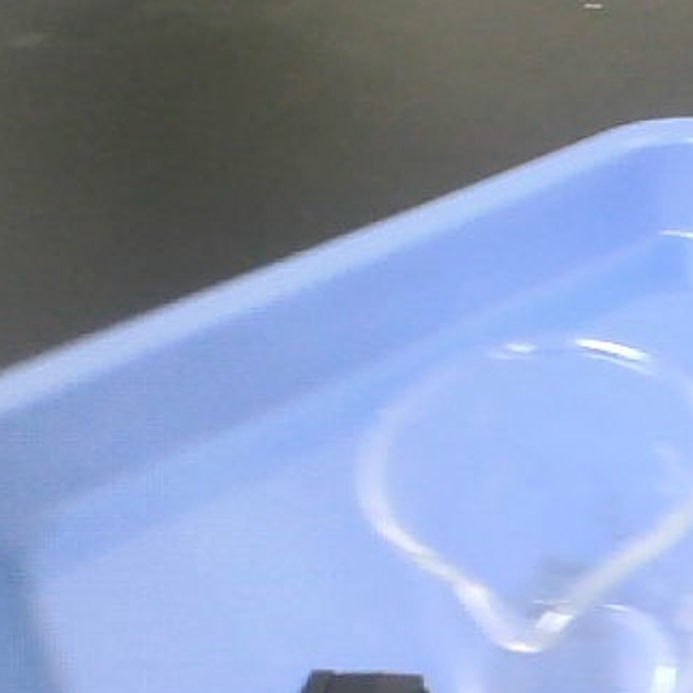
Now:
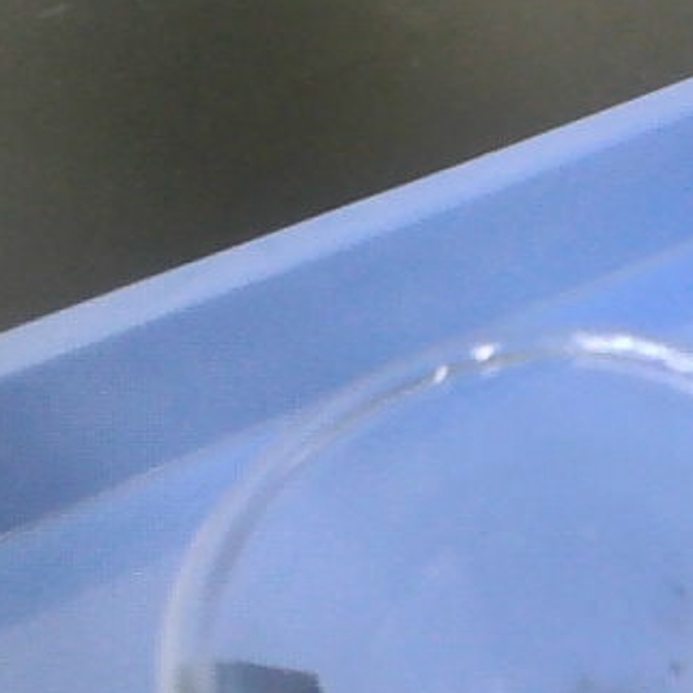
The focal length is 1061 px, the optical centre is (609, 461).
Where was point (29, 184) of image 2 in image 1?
[41, 207]
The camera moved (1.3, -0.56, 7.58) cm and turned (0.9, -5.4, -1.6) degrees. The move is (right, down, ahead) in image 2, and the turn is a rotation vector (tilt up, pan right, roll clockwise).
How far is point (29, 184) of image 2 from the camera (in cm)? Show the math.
In image 1: (41, 207)
Lens distortion: small
Corrected for the turn = (41, 207) rotated by (-0.9, 5.4, 1.6) degrees = (172, 222)
Disparity in x = 172 - 29 = 143 px
Pixels from centre = 172 - 609 = -437 px
Depth = (focal length * move right - pixels from centre * move ahead) / disparity = (1061 * 1.3 - (-437) * 7.58) / 143 = (1379.3 - (-3312.46)) / 143 = 4691.76 / 143 = 32.8 cm
